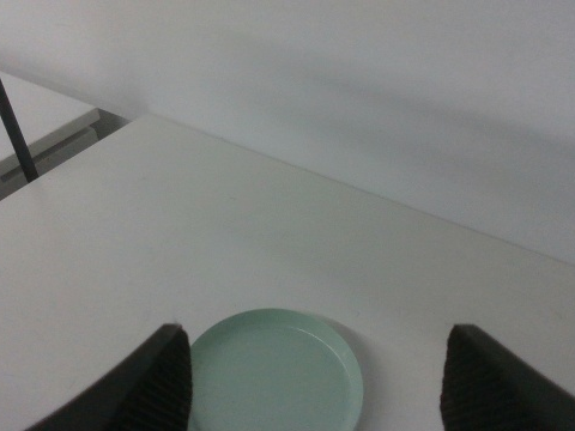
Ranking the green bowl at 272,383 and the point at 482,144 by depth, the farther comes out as the point at 482,144.
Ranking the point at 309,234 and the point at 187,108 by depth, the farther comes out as the point at 187,108.
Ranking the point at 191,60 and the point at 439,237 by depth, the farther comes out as the point at 191,60.
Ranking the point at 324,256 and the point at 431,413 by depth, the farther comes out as the point at 324,256.
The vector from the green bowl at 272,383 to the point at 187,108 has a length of 52.7 centimetres.
